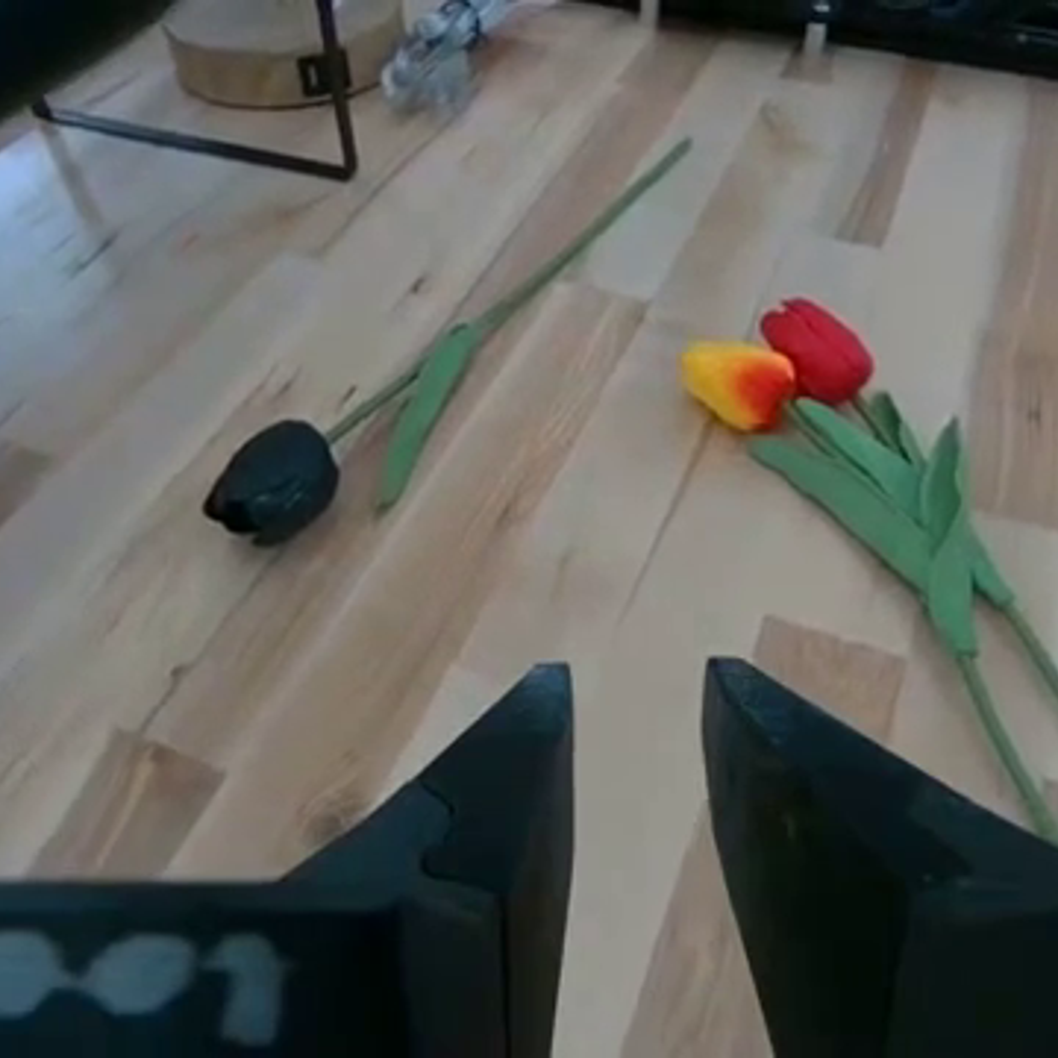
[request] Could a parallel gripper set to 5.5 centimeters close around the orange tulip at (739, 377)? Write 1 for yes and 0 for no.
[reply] 1
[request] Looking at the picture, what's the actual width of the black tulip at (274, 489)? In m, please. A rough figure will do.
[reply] 0.03 meters
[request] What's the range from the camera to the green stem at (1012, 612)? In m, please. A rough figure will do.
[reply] 0.31 meters
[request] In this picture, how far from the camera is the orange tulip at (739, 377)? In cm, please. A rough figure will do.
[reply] 35 centimeters
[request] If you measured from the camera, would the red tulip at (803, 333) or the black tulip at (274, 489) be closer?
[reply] the black tulip
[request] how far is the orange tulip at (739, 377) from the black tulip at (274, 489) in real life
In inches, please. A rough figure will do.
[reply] 7 inches
